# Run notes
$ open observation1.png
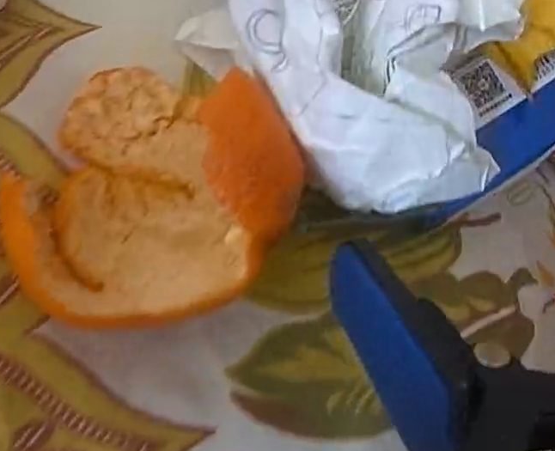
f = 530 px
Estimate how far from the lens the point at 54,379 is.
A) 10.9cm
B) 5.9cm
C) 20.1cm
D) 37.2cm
A) 10.9cm
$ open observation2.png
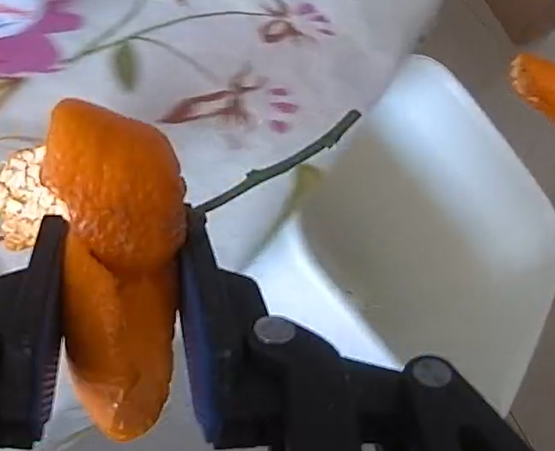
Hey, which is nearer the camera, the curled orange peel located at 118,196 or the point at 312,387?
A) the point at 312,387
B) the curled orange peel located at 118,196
A) the point at 312,387
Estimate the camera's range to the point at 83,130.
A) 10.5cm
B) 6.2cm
A) 10.5cm
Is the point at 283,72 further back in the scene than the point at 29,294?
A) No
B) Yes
B) Yes
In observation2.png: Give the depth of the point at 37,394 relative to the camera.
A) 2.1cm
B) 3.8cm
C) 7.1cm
C) 7.1cm
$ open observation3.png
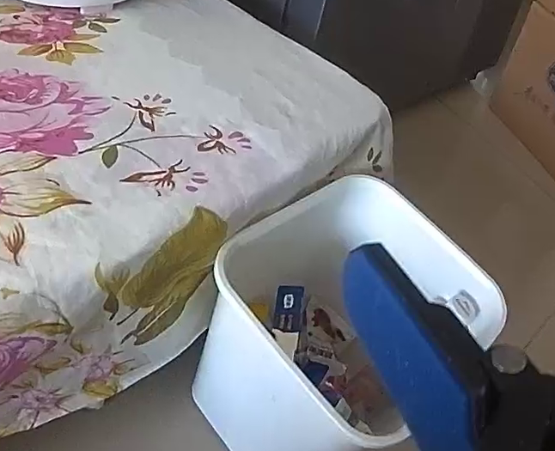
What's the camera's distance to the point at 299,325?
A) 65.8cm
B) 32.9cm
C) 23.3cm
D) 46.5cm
D) 46.5cm
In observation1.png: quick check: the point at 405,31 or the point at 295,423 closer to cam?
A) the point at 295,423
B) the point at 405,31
B) the point at 405,31
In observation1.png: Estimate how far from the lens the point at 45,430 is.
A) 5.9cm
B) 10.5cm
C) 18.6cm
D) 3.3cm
B) 10.5cm
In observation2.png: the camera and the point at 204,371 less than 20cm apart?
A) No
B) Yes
B) Yes
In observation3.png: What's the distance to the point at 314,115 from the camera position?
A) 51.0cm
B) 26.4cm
A) 51.0cm
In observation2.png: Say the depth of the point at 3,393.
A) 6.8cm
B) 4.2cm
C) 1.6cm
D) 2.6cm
A) 6.8cm
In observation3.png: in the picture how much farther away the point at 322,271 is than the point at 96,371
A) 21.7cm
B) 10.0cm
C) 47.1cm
A) 21.7cm
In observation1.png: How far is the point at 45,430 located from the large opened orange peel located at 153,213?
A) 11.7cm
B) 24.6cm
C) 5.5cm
C) 5.5cm
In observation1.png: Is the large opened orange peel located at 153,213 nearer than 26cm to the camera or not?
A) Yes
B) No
A) Yes
